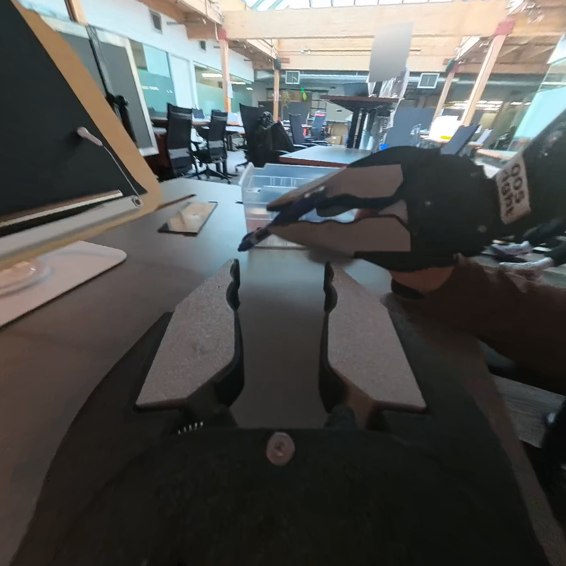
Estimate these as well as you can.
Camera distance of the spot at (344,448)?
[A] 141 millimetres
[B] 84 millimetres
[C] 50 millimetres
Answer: C
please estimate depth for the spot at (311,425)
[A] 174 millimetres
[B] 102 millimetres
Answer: A
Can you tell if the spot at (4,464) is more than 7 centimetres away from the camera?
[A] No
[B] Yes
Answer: B
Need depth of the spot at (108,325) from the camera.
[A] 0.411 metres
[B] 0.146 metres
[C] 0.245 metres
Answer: C
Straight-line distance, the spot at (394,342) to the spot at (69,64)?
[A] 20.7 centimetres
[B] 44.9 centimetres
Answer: B
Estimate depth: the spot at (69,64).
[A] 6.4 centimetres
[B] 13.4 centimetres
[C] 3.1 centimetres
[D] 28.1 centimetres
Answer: D
